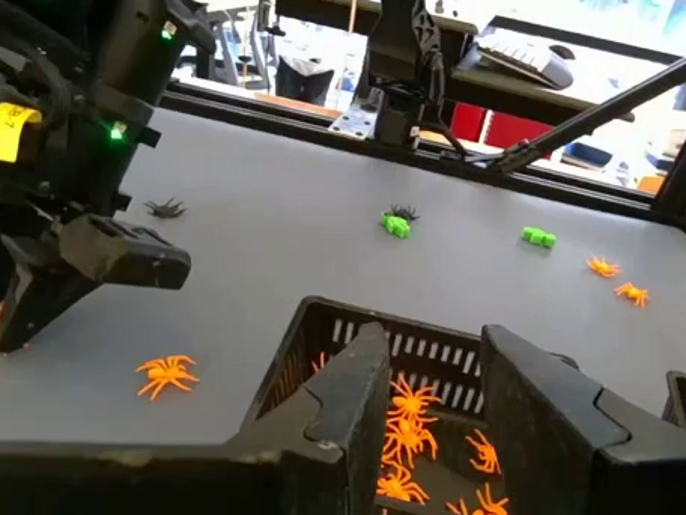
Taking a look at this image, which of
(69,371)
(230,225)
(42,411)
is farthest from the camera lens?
(230,225)

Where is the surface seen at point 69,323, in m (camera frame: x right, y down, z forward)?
(-0.167, 0.040, 0.309)

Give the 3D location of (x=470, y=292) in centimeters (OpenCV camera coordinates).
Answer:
(10.7, 3.0, 40.2)

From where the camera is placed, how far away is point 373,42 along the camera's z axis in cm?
55.6

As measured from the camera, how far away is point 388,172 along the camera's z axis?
59.3cm

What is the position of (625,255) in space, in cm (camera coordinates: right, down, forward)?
(30.6, -0.3, 50.7)

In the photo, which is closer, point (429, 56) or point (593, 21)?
point (429, 56)

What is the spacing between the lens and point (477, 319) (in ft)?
1.226

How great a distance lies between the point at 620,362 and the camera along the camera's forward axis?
35.4 cm

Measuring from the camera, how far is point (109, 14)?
0.231 m

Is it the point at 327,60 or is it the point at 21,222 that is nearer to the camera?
the point at 21,222

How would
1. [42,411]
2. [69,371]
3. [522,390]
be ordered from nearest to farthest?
[522,390] → [42,411] → [69,371]

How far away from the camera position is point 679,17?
280.8 cm

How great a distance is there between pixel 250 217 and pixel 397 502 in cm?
30.9

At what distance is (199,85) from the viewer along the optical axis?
71.8cm

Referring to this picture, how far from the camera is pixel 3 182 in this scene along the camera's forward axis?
237 millimetres

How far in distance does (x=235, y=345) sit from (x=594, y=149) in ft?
11.122

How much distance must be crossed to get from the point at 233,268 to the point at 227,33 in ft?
7.306

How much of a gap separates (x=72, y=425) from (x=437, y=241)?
1.074 feet

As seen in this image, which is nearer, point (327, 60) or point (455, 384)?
point (455, 384)

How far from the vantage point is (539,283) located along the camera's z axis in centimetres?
43.0

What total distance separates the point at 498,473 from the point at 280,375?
129mm

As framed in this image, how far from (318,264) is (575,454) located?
1.146 feet
